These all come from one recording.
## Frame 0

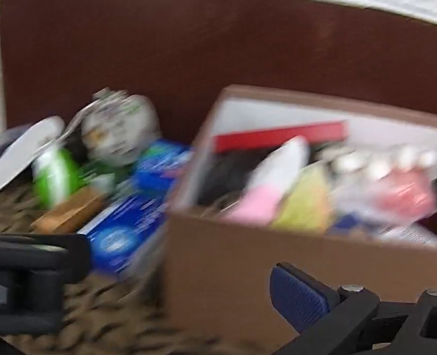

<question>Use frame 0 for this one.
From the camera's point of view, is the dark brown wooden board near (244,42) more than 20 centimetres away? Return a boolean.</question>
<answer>True</answer>
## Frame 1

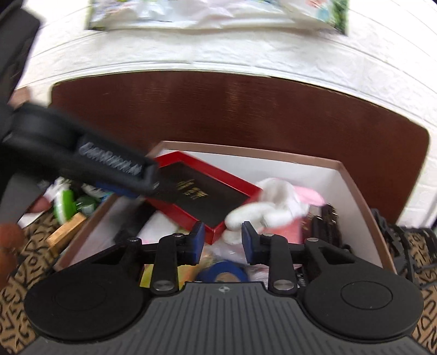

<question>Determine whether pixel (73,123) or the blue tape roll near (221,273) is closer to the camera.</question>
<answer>Pixel (73,123).</answer>
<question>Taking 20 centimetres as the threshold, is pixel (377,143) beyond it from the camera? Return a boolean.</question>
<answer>True</answer>
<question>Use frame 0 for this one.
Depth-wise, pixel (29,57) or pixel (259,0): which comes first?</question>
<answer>Pixel (259,0).</answer>
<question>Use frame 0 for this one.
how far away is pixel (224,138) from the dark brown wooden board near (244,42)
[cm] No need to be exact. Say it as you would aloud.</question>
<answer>Thirteen centimetres.</answer>
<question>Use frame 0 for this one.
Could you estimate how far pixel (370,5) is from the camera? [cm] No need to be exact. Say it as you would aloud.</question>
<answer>Forty-three centimetres.</answer>
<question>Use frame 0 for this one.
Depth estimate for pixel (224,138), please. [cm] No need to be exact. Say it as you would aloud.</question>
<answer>Thirty-nine centimetres.</answer>
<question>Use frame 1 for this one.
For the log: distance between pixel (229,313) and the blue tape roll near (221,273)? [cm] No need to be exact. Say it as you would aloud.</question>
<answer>Fourteen centimetres.</answer>
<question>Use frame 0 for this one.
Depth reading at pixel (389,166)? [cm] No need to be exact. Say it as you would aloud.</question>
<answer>Thirty-two centimetres.</answer>
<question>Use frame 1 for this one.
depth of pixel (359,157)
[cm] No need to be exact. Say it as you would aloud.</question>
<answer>Thirty centimetres.</answer>
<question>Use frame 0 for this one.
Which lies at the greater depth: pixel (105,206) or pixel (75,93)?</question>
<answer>Pixel (75,93).</answer>
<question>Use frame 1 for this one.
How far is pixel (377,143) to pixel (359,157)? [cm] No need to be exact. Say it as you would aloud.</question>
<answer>Four centimetres.</answer>
